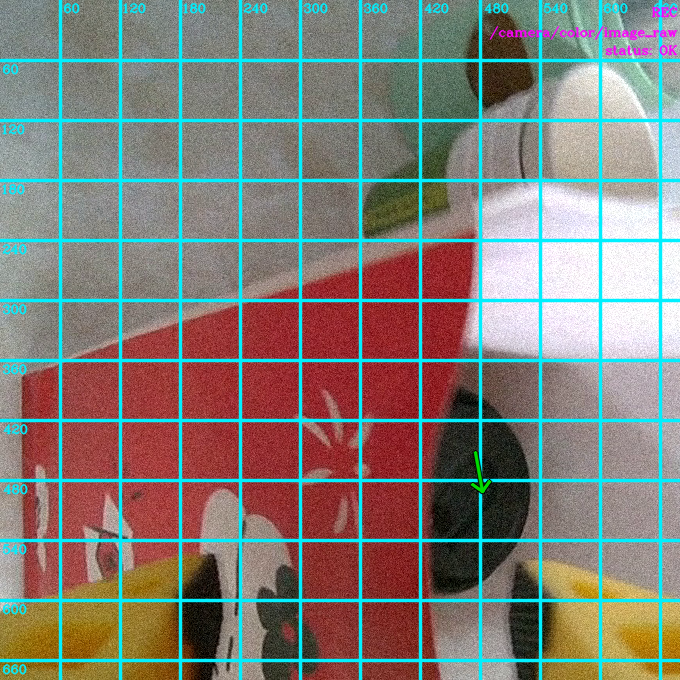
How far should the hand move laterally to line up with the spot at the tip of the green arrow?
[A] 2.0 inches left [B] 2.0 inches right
B
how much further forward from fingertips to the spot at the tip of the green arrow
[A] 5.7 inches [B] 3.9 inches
A
